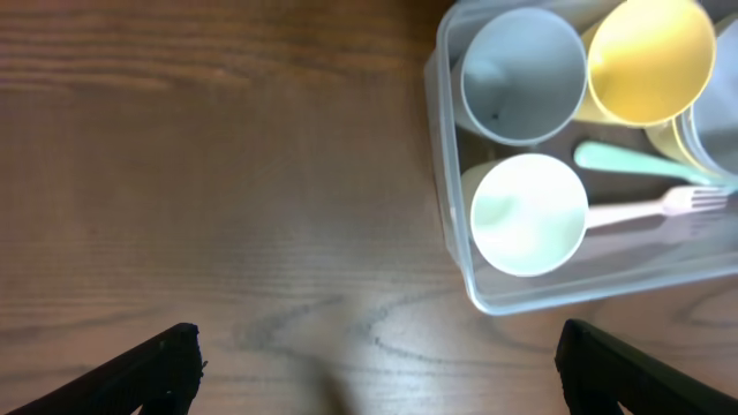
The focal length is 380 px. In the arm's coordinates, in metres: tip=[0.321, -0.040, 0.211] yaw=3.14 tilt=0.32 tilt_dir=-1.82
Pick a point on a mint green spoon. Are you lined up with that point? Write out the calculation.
Mint green spoon: pixel (597, 156)
Where the gripper would land: (349, 210)
Error right in the picture ≈ 0.205 m
Error up in the picture ≈ 0.047 m
Picture right, in the arm's axes = (cos(yaw), sin(yaw)) = (cos(3.14), sin(3.14)) = (-1.000, 0.002)
Picture up, in the arm's axes = (-sin(yaw), cos(yaw)) = (-0.002, -1.000)
Move = error right × picture right + error up × picture up = 0.205 × (-1.000, 0.002) + 0.047 × (-0.002, -1.000) = (-0.205, -0.047) m
New position = tip + move = (0.321, -0.040) + (-0.205, -0.047) = (0.116, -0.087) m
Length of the move = √((-0.205)² + (-0.047)²) = 0.210 m
Lined up (within 0.02 m)? 0.210 ≥ 0.02, so no
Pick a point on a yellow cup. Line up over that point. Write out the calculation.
Yellow cup: pixel (649, 45)
Where the gripper would land: (349, 210)
Error right in the picture ≈ 0.191 m
Error up in the picture ≈ 0.118 m
Picture right, in the arm's axes = (cos(yaw), sin(yaw)) = (cos(3.14), sin(3.14)) = (-1.000, 0.002)
Picture up, in the arm's axes = (-sin(yaw), cos(yaw)) = (-0.002, -1.000)
Move = error right × picture right + error up × picture up = 0.191 × (-1.000, 0.002) + 0.118 × (-0.002, -1.000) = (-0.191, -0.118) m
New position = tip + move = (0.321, -0.040) + (-0.191, -0.118) = (0.130, -0.158) m
Length of the move = √((-0.191)² + (-0.118)²) = 0.225 m
Lined up before moving (within 0.02 m)? 0.225 ≥ 0.02, so no
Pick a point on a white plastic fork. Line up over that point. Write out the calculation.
White plastic fork: pixel (687, 200)
Where the gripper would land: (349, 210)
Error right in the picture ≈ 0.292 m
Error up in the picture ≈ 0.010 m
Picture right, in the arm's axes = (cos(yaw), sin(yaw)) = (cos(3.14), sin(3.14)) = (-1.000, 0.002)
Picture up, in the arm's axes = (-sin(yaw), cos(yaw)) = (-0.002, -1.000)
Move = error right × picture right + error up × picture up = 0.292 × (-1.000, 0.002) + 0.010 × (-0.002, -1.000) = (-0.292, -0.009) m
New position = tip + move = (0.321, -0.040) + (-0.292, -0.009) = (0.029, -0.049) m
Length of the move = √((-0.292)² + (-0.009)²) = 0.292 m
Lined up before moving (within 0.02 m)? 0.292 ≥ 0.02, so no
